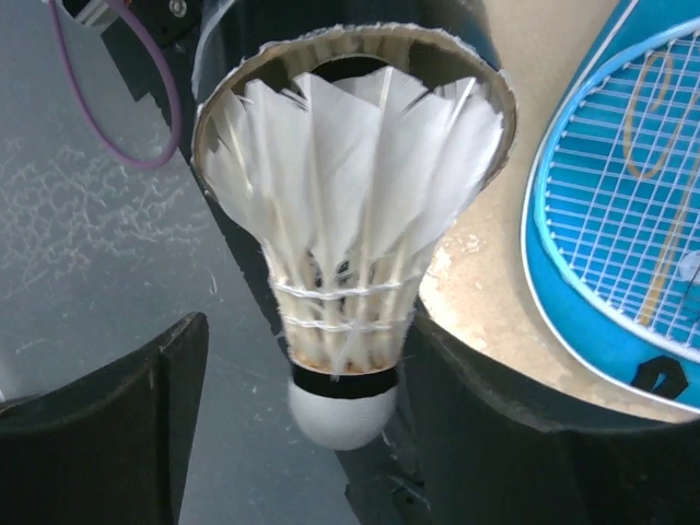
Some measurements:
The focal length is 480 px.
Q1. What's the distance from my viewpoint to the shuttlecock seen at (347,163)?
A1. 0.090 metres.

